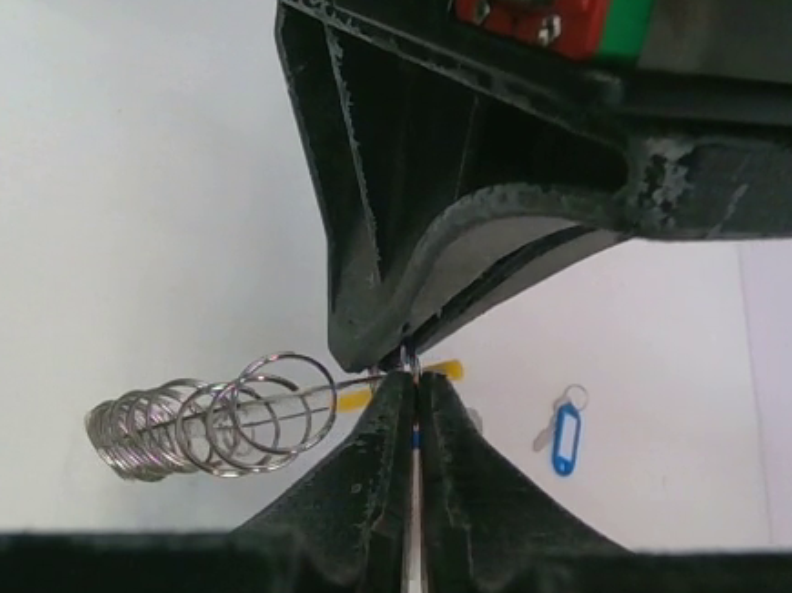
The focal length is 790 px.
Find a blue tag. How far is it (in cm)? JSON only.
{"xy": [563, 446], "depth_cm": 51.6}
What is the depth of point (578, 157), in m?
0.09
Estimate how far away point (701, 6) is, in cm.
6.1
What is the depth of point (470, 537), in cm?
7.4
